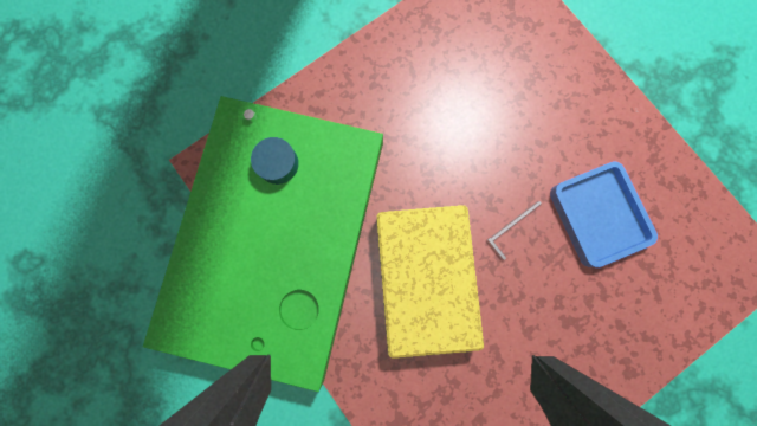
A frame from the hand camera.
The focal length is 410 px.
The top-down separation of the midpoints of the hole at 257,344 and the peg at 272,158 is 5.1 inches.
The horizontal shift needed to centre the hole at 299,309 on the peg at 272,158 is 4.2 inches.
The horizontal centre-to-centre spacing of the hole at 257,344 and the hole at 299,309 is 1.5 inches.
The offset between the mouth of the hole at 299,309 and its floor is 0.2 inches.
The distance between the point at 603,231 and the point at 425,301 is 6.1 inches.
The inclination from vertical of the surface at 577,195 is 90°.
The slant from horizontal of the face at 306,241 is 0°.
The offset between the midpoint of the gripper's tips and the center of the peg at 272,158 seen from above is 5.6 inches.
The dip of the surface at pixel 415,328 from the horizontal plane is 0°.
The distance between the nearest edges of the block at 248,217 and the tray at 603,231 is 5.5 inches.
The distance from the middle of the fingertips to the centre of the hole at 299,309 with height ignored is 2.5 inches.
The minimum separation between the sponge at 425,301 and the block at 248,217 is 0.4 inches.
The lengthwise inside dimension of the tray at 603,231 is 2.5 inches.
